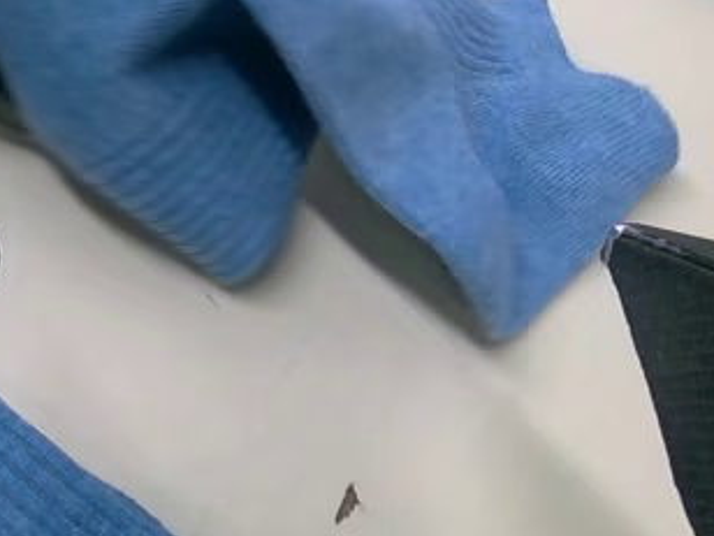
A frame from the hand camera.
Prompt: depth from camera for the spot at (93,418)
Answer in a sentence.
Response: It's 16.3 cm away.

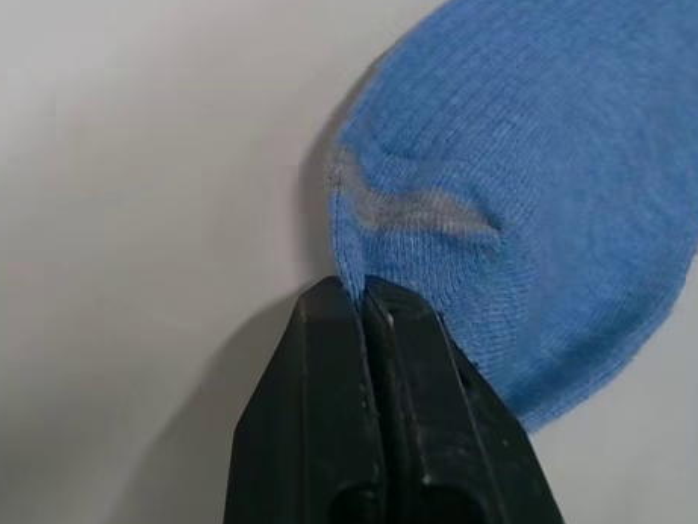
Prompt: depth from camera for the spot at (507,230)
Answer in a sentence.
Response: It's 10.5 cm away.

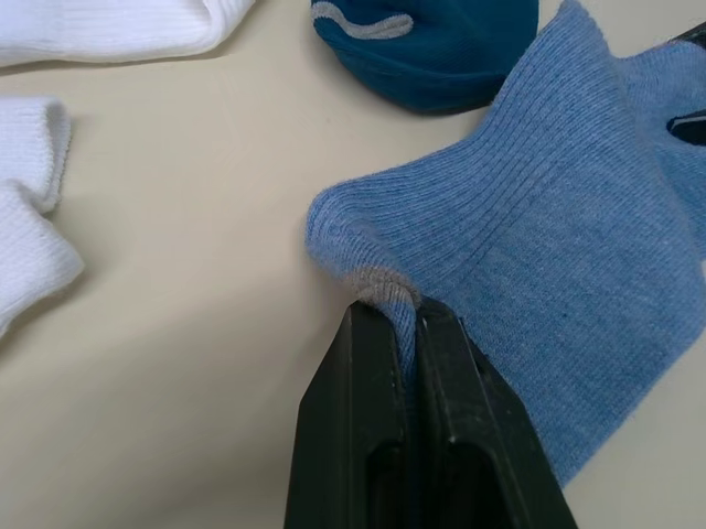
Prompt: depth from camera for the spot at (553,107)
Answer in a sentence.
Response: It's 12.1 cm away.

